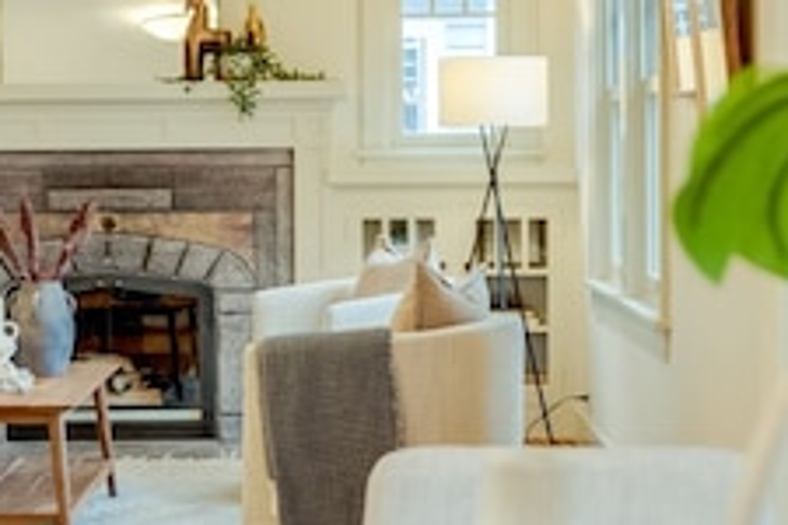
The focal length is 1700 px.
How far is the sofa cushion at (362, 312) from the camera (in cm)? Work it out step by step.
Edges: (326, 315), (396, 309)
True size ≈ 20.5 cm
Size in pixels = √((396 − 326)² + (315 − 309)²) = 70 px
Distance from the camera = focal length × true size / size in pixels = 1700 × 20.5 / 70 = 497.9 cm
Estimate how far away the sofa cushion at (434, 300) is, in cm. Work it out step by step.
Edges: (394, 311), (490, 310)
True size ≈ 26.3 cm
Size in pixels = √((490 − 394)² + (311 − 310)²) = 96 px
Distance from the camera = focal length × true size / size in pixels = 1700 × 26.3 / 96 = 465.7 cm
